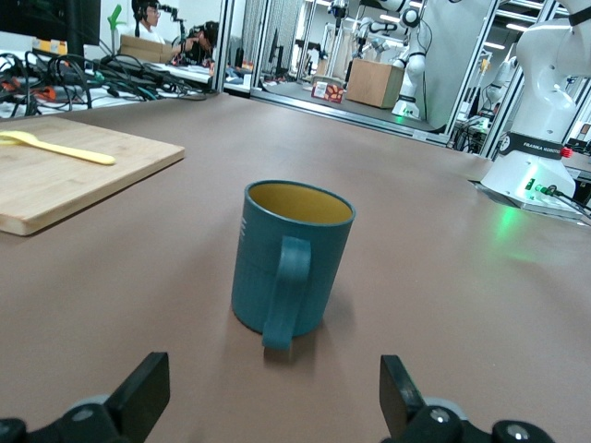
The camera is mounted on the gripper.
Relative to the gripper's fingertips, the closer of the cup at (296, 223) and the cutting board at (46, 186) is the cup.
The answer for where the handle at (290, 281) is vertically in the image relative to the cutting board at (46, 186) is down.
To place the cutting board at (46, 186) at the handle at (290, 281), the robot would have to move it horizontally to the right in the image.
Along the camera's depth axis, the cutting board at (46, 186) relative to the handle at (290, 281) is farther.
